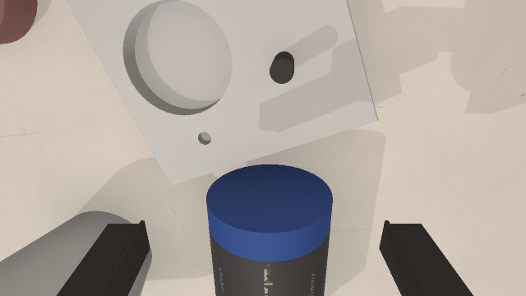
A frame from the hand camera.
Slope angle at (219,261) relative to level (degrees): 46°
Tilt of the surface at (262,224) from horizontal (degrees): 90°
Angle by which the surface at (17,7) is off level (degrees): 90°
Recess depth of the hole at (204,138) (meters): 0.005 m
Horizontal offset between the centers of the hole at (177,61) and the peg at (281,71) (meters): 0.048 m
